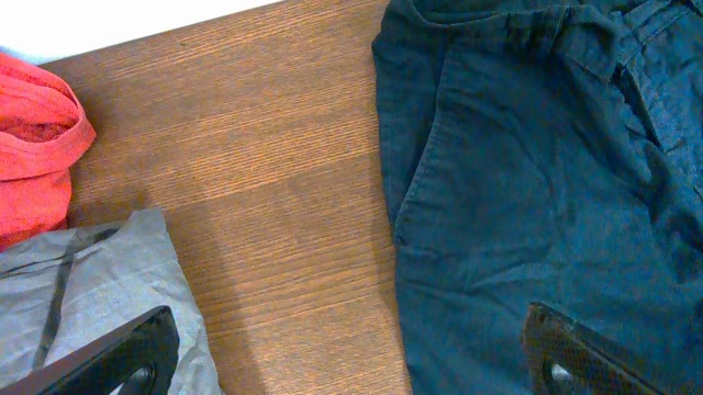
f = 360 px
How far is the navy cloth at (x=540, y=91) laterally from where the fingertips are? 15.1 centimetres to the right
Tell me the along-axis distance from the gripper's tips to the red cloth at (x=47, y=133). 18.7 centimetres
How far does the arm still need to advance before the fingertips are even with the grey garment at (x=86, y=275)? 10.9 centimetres
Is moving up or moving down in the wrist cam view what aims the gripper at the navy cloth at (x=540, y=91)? Up
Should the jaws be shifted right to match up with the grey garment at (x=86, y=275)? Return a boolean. False
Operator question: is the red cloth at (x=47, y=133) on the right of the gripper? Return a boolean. False
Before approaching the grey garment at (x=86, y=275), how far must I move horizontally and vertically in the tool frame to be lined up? 16.9 centimetres to the left; 7.1 centimetres down
